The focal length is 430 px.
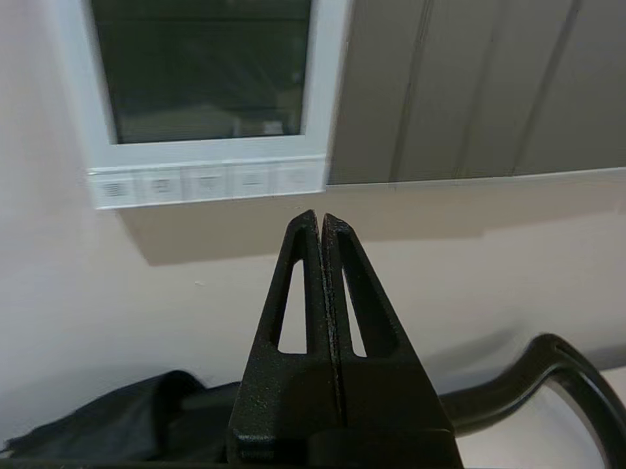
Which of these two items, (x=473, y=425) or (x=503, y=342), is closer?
(x=473, y=425)

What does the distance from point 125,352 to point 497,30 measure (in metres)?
0.22

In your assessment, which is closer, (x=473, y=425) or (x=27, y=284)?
(x=27, y=284)

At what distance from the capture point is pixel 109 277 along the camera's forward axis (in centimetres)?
18.7

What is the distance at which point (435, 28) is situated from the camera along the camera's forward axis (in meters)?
0.15

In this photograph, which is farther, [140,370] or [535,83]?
[140,370]

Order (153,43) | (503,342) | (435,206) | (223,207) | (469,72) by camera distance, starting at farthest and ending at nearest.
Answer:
(503,342) > (435,206) > (223,207) > (469,72) > (153,43)

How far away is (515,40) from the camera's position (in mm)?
158

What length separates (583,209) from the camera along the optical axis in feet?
0.82

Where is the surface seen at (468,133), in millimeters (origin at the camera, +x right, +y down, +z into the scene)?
(62, -40, 175)

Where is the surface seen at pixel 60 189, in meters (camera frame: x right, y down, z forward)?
(-0.097, -0.017, 0.156)

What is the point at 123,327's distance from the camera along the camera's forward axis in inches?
8.18

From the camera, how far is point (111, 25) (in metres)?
0.12

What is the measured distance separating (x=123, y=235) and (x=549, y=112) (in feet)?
0.61

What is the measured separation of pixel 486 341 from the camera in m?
0.31

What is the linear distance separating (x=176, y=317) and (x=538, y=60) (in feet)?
0.64

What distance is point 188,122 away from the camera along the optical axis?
0.455ft

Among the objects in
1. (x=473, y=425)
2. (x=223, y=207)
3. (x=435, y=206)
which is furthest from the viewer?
(x=473, y=425)

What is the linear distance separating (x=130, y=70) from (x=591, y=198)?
24.4 centimetres

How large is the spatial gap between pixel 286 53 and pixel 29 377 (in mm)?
207

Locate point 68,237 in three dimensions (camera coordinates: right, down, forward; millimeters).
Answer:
(-102, 1, 169)

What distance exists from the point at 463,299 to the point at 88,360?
22.2cm

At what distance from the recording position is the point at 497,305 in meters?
0.29
